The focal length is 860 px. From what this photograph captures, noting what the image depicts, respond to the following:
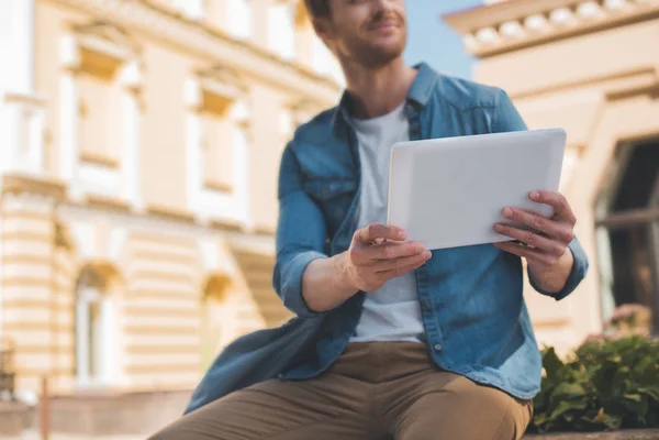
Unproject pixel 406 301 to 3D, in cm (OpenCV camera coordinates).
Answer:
(17, 18, 185)

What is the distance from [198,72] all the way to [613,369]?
40.2 ft

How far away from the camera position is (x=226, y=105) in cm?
1462

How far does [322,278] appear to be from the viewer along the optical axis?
1784 mm

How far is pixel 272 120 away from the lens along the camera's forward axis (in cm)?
1552

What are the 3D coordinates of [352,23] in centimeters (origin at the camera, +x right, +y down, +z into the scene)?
(5, -45, 195)

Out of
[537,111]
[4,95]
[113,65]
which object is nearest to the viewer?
[537,111]

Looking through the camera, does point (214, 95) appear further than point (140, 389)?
Yes

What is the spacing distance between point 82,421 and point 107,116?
516cm

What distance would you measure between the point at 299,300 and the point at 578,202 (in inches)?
168

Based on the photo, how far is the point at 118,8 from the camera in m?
12.3

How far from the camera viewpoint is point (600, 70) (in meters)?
5.65

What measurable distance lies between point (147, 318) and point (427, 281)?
10.9 metres

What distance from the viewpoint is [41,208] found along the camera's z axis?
10.9 metres

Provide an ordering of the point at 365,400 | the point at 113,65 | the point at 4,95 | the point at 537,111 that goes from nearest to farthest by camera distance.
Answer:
the point at 365,400
the point at 537,111
the point at 4,95
the point at 113,65

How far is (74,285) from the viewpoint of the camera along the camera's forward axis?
11484mm

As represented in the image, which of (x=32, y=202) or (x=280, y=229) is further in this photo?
(x=32, y=202)

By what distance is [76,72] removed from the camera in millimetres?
11664

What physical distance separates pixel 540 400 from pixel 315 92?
579 inches

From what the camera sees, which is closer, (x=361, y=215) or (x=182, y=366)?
(x=361, y=215)

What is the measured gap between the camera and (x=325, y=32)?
2.07m

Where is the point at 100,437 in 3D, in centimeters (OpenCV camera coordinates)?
(-227, 215, 851)

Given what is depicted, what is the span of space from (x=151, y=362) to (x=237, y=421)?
10865 mm
